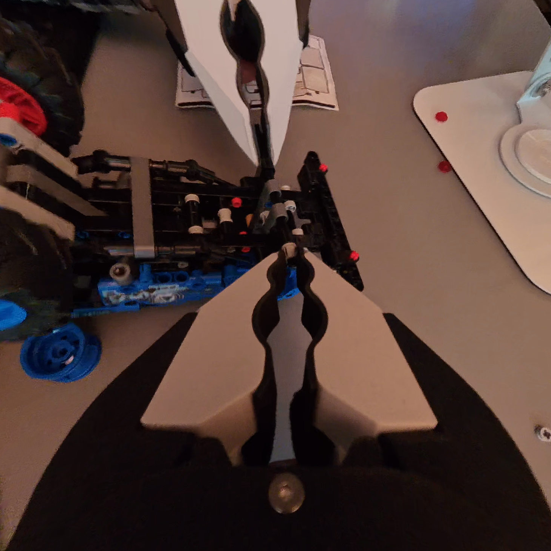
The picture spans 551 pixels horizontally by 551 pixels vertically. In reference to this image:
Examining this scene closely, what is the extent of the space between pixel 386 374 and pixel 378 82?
318 mm

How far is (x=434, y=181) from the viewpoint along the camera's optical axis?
0.815ft

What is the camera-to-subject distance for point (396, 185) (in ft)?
0.81

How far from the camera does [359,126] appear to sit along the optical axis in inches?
10.71

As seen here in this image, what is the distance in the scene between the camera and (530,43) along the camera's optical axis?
13.27 inches

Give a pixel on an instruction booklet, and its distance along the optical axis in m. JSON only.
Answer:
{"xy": [313, 76], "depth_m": 0.292}

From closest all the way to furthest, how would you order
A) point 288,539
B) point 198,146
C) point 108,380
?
1. point 288,539
2. point 108,380
3. point 198,146

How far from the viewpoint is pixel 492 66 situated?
316 millimetres

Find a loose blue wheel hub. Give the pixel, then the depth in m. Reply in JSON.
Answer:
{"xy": [60, 351], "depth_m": 0.172}

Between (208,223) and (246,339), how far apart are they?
0.324 feet

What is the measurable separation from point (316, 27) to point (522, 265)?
31.6cm

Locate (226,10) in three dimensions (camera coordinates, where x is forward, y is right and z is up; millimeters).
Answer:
(160, -25, 135)

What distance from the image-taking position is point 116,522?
46 millimetres

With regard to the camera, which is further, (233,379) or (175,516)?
(233,379)

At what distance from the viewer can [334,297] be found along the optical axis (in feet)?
0.33

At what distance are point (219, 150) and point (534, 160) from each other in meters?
0.26

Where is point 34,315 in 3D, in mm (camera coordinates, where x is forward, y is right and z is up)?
(100, -76, -13)

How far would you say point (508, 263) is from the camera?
0.715ft

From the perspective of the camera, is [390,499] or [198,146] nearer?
[390,499]
